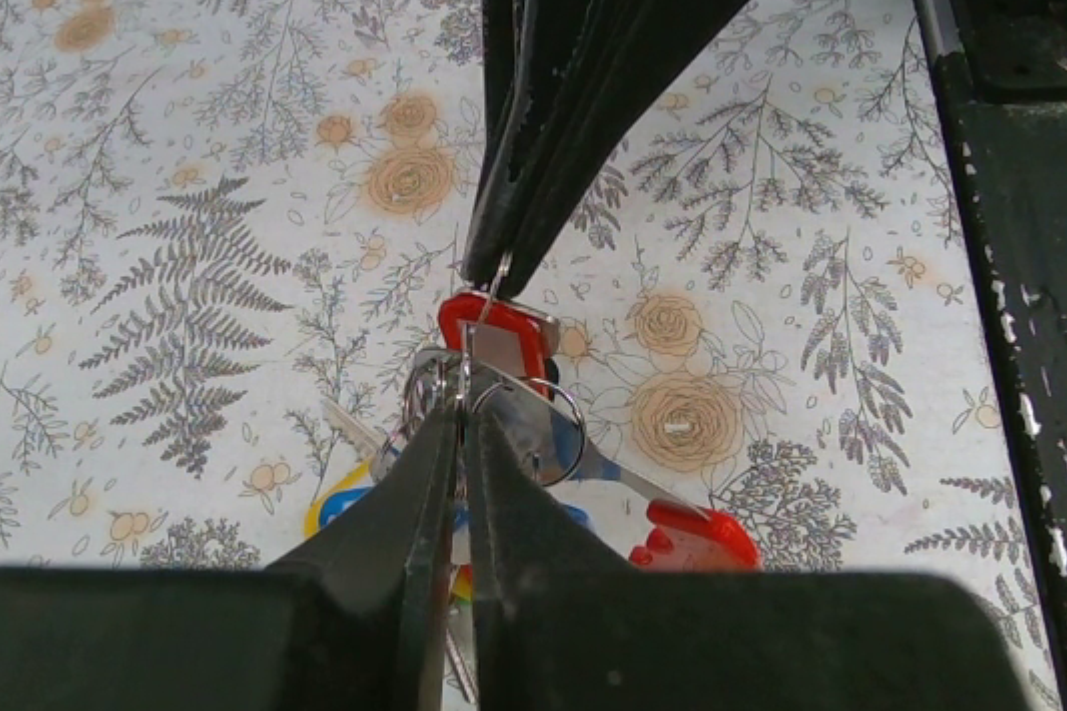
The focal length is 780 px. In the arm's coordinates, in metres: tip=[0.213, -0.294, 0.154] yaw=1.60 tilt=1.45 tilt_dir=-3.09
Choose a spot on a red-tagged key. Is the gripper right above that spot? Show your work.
Red-tagged key: at (719, 545)
Spot straight below the gripper: (457, 423)
Gap right in the picture ~ 0.046 m
Gap up in the picture ~ -0.020 m
Picture right, in the arm's axes = (cos(yaw), sin(yaw)) = (cos(1.60), sin(1.60)) = (-0.029, 1.000)
Picture up, in the arm's axes = (-sin(yaw), cos(yaw)) = (-1.000, -0.029)
Move = gap right * picture right + gap up * picture up = 0.046 * (-0.029, 1.000) + (-0.020) * (-1.000, -0.029) = (0.019, 0.047) m
Goal = tip + move = (0.213, -0.294) + (0.019, 0.047) = (0.232, -0.247) m
Length of the move = sqrt(0.019**2 + 0.047**2) = 0.051 m
Lined up (within 0.02 m)? 0.051 >= 0.02, so no
